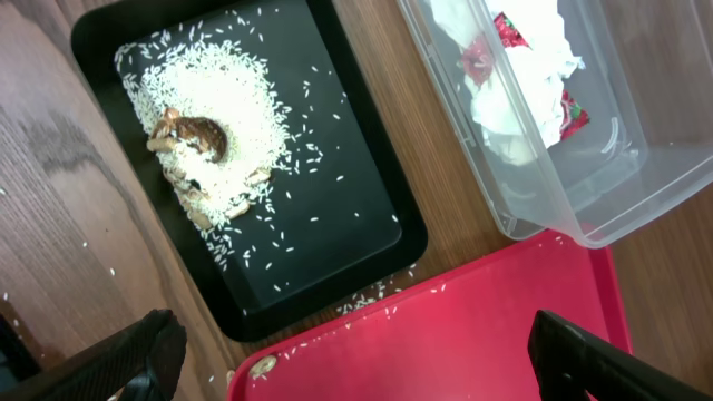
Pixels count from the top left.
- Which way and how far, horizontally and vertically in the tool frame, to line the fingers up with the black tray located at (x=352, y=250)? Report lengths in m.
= 0.004 left, 0.118 down
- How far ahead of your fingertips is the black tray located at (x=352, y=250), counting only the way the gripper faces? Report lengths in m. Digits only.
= 0.215
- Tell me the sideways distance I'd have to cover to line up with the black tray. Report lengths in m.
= 0.004 left
